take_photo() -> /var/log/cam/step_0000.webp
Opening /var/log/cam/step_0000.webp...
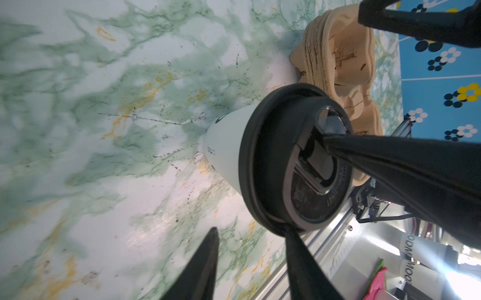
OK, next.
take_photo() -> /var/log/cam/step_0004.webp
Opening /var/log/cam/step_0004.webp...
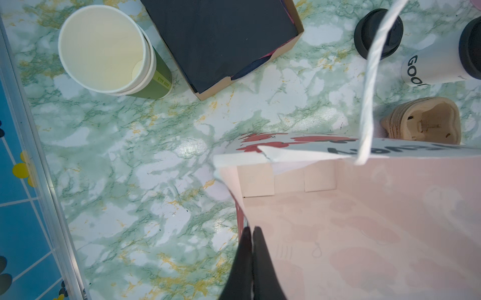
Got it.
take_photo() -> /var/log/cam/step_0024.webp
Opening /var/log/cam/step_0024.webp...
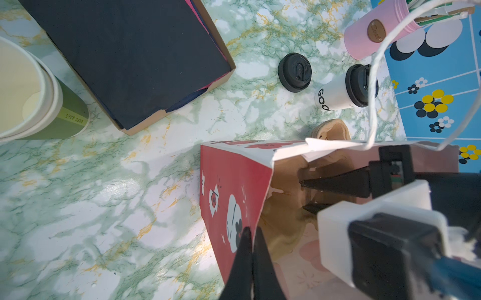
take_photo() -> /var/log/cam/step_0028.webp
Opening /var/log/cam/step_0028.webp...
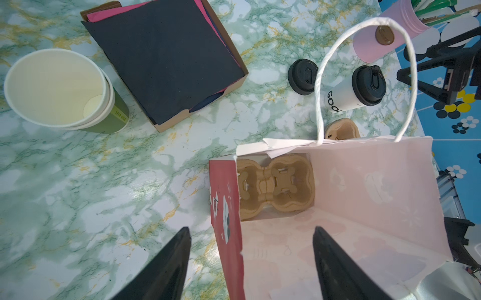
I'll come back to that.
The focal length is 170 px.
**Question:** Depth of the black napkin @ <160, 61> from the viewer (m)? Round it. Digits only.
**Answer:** 0.31

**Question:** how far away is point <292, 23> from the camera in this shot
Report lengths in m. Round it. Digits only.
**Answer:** 0.48

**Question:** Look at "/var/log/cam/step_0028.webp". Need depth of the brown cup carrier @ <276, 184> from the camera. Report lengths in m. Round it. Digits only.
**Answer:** 0.36

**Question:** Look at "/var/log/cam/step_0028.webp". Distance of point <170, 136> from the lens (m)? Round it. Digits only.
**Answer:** 0.34

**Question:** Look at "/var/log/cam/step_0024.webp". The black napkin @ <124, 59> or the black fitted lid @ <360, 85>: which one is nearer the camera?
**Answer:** black napkin

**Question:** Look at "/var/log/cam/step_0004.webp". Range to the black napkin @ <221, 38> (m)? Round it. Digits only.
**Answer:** 0.27

